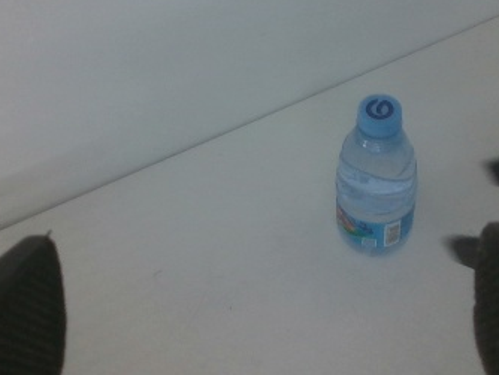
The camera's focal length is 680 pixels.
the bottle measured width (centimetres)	6
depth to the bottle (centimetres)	50
